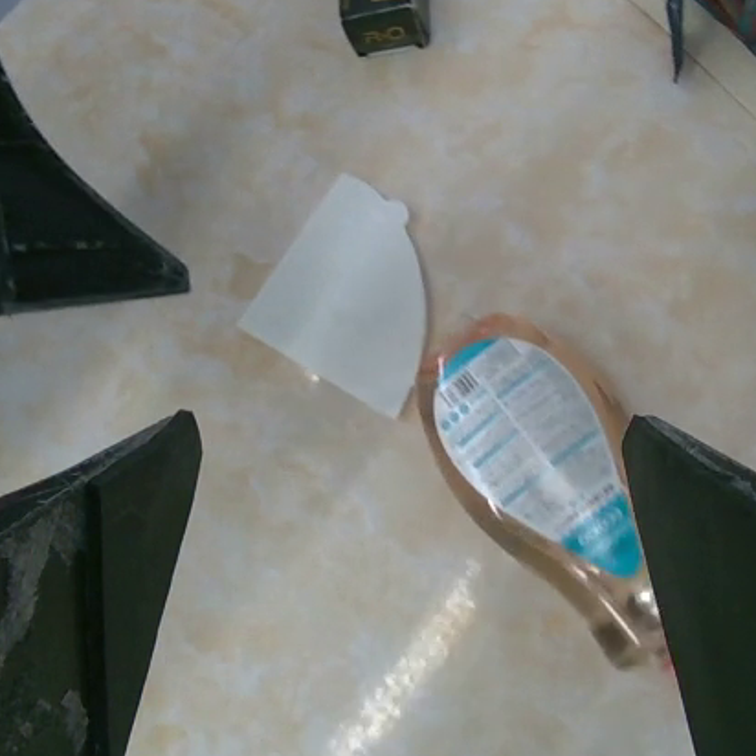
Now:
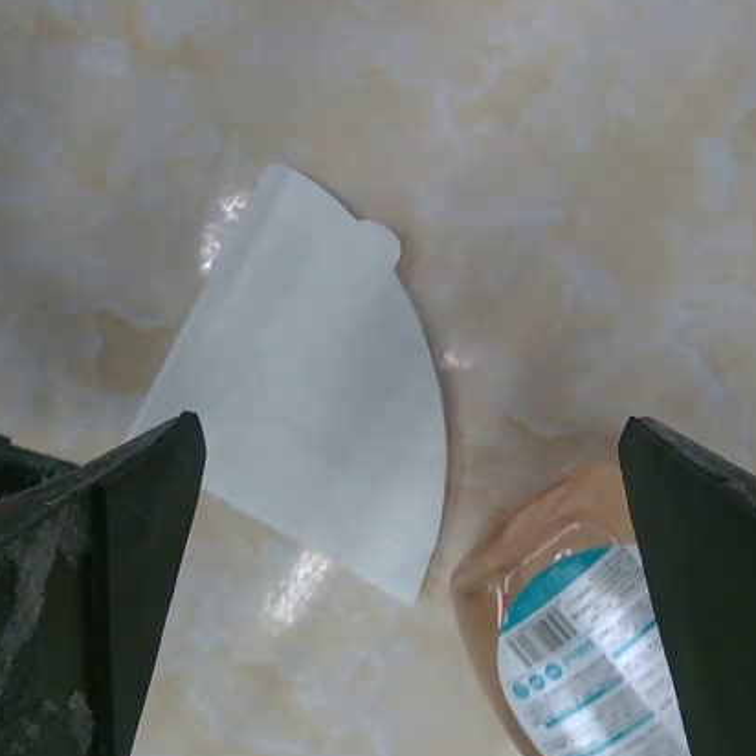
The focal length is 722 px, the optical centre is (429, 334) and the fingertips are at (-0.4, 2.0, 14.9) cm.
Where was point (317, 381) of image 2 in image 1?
[352, 288]
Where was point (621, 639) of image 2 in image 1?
[501, 387]
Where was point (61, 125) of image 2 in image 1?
[230, 157]
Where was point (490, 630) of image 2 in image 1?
[431, 388]
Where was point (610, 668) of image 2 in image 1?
[496, 405]
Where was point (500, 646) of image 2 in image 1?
[436, 396]
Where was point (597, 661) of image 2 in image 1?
[488, 401]
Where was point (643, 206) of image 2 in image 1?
[551, 197]
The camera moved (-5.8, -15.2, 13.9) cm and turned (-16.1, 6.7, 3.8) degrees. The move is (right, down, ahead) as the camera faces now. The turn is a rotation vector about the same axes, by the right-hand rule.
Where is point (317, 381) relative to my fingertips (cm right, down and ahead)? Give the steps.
Match in image 1: (352, 288)
Lens distortion: small
Without the rotation = (352, 288) rotated by (16.1, -6.7, -3.8) degrees = (247, 80)
Parallax in y = 80 - 381 = -301 px
Pixels from centre = 80 - 334 = -254 px
Depth = (focal length × move down - pixels from centre × move ahead) / parallax = (722 × (-15.2) - (-254) × 13.9) / (-301) = (-10974.4 - (-3530.6)) / (-301) = -7443.8 / (-301) = 24.7 cm
Right of the camera = (x - centre x) × depth / focal length = (317 - 429) × 24.7 / 722 = -3.8 cm
Down from the camera = (y - centre y) × depth / focal length = (381 - 334) × 24.7 / 722 = 1.6 cm
Offset = (right, down, depth) - fingertips = (-3.8, 1.6, 24.7) - (-0.4, 2.0, 14.9) = (-3.4, -0.4, 9.8) cm
Between the fingers? no
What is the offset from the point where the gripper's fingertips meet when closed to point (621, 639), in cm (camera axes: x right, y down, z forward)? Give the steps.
Match in image 1: (501, 387)
Lens distortion: small
Without the rotation = (501, 387) rotated by (16.1, -6.7, -3.8) degrees = (413, 180)
Parallax in y = 180 - 639 = -459 px
Pixels from centre = 180 - 334 = -154 px
Depth = (focal length × move down - pixels from centre × move ahead) / parallax = (722 × (-15.2) - (-154) × 13.9) / (-459) = (-10974.4 - (-2140.6)) / (-459) = -8833.8 / (-459) = 19.2 cm
Right of the camera = (x - centre x) × depth / focal length = (621 - 429) × 19.2 / 722 = 5.1 cm
Down from the camera = (y - centre y) × depth / focal length = (639 - 334) × 19.2 / 722 = 8.1 cm
Offset = (right, down, depth) - fingertips = (5.1, 8.1, 19.2) - (-0.4, 2.0, 14.9) = (5.5, 6.1, 4.3) cm
Between the fingers? no
